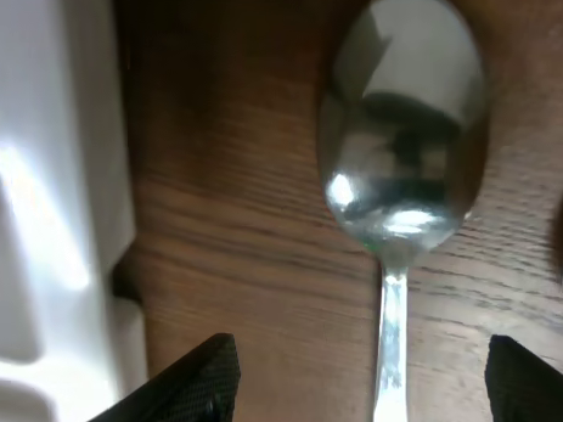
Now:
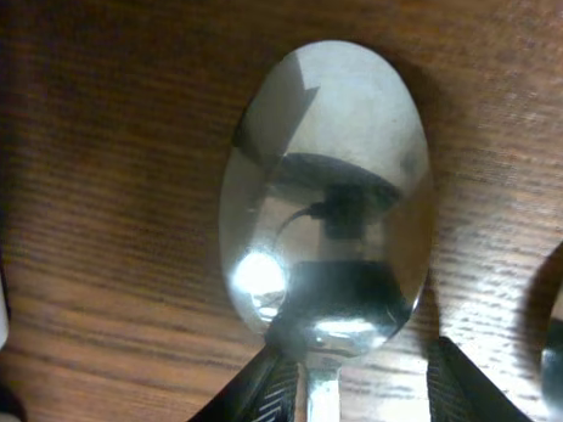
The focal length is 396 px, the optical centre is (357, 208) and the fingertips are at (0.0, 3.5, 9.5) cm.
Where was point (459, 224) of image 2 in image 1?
[503, 145]
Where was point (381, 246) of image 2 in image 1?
[442, 167]
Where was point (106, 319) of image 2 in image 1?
[207, 223]
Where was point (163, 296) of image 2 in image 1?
[253, 204]
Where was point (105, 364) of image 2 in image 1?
[203, 260]
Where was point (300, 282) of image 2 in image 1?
[378, 197]
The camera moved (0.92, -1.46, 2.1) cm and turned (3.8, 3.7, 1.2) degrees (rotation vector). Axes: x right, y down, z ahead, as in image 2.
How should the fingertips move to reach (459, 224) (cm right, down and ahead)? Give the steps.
Same point in image 1: (503, 145)
Lens distortion: small
Without the rotation = (503, 145) rotated by (-3.8, -3.7, -1.2) degrees = (472, 170)
Shift in y = 170 - 224 = -54 px
Pixels from centre = 170 - 208 = -38 px
Depth = (focal length * move down - pixels from centre * move ahead) / shift = (396 * (-1.46) - (-38) * 2.1) / (-54) = (-578.16 - (-79.8)) / (-54) = -498.36 / (-54) = 9.2 cm
Right of the camera = (x - centre x) * depth / focal length = (459 - 357) * 9.2 / 396 = 2.4 cm
Down from the camera = (y - centre y) * depth / focal length = (224 - 208) * 9.2 / 396 = 0.4 cm
Offset = (right, down, depth) - fingertips = (2.4, 0.4, 9.2) - (0.0, 3.5, 9.5) = (2.4, -3.1, -0.3) cm
If I closed now, would that point be between the fingertips? no
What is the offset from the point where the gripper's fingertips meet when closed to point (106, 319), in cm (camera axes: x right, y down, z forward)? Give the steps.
Same point in image 1: (207, 223)
Lens distortion: small
Without the rotation = (207, 223) rotated by (-3.8, -3.7, -1.2) degrees = (177, 254)
Shift in x = 177 - 106 = 71 px
Pixels from centre = 177 - 357 = -180 px
Depth = (focal length * move right - pixels from centre * move ahead) / shift = (396 * 0.92 - (-180) * 2.1) / 71 = (364.32 - (-378)) / 71 = 742.32 / 71 = 10.5 cm
Right of the camera = (x - centre x) * depth / focal length = (106 - 357) * 10.5 / 396 = -6.7 cm
Down from the camera = (y - centre y) * depth / focal length = (319 - 208) * 10.5 / 396 = 2.9 cm
Offset = (right, down, depth) - fingertips = (-6.7, 2.9, 10.5) - (0.0, 3.5, 9.5) = (-6.7, -0.6, 1.0) cm
If I closed now, would that point be between the fingertips? no
